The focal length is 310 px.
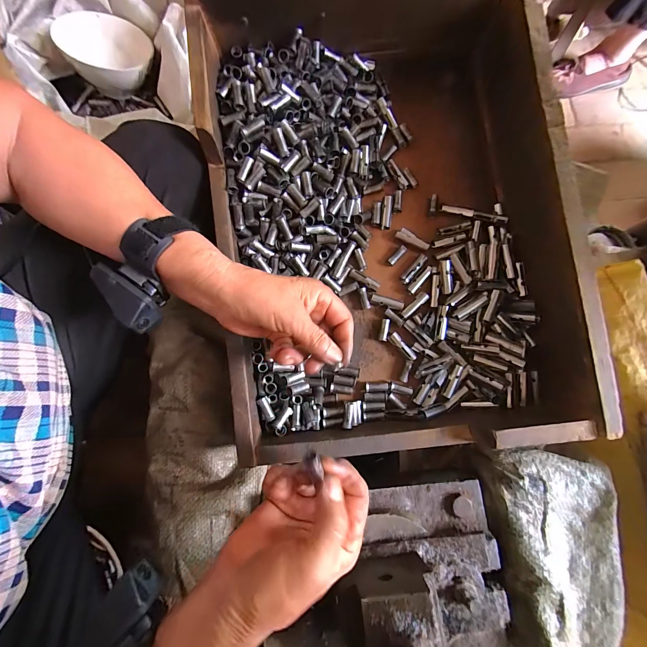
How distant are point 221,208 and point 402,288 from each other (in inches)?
8.37

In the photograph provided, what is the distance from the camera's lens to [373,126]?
362 millimetres

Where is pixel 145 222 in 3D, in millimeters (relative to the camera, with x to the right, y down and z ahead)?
(-144, -82, 253)

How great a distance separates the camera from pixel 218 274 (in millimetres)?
247

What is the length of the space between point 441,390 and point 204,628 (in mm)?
272

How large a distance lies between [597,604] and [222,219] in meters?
0.502

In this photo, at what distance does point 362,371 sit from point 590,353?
207 mm

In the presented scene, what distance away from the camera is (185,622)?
201 millimetres

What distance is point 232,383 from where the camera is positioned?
29.8cm

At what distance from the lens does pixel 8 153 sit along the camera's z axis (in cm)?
24.1

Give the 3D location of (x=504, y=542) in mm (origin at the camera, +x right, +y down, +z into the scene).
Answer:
(169, 204, 291)

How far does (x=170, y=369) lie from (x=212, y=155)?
232 mm

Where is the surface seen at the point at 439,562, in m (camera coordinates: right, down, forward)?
(0.101, 0.209, 0.274)

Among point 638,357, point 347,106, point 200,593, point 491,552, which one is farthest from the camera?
point 638,357

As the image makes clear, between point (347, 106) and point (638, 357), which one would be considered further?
point (638, 357)

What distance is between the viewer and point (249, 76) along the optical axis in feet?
1.059

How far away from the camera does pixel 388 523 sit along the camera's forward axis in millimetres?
289

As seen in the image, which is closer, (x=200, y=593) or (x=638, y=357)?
(x=200, y=593)

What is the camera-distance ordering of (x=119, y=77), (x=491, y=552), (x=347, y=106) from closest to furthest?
(x=491, y=552) < (x=347, y=106) < (x=119, y=77)

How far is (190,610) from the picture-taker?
0.206m

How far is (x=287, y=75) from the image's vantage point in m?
0.327

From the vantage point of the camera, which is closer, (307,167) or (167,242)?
(167,242)

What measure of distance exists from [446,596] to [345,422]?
162mm
